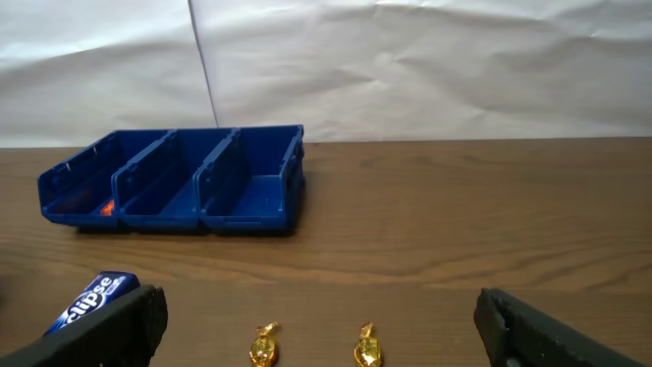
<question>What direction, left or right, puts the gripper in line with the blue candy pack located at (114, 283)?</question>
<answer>Left</answer>
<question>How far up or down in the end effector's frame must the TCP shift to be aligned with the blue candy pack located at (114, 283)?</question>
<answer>14.9 cm down</answer>
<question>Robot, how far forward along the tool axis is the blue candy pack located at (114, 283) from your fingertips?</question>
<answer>14.8 cm</answer>
